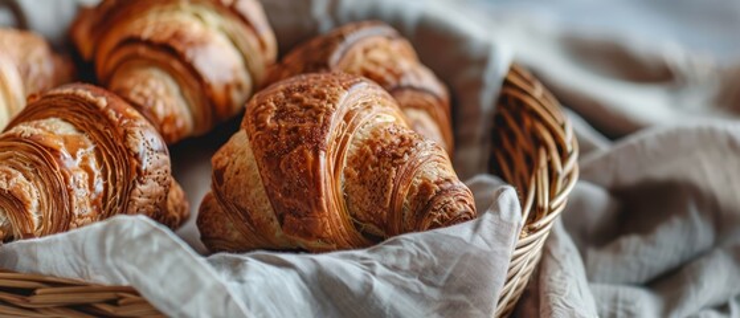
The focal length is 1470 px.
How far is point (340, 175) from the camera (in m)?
0.704
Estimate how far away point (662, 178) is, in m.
0.908
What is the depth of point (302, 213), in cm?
69.1
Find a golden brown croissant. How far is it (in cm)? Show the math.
Location: (327, 171)
Opposite edges: (213, 179), (449, 166)
Size in pixels = sqrt((449 - 213)**2 + (179 - 166)**2) = 236 px
Physical size ~ 11.3 cm
Depth = focal length * physical size / size in pixels = 1470 * 11.3 / 236 = 70.4 cm
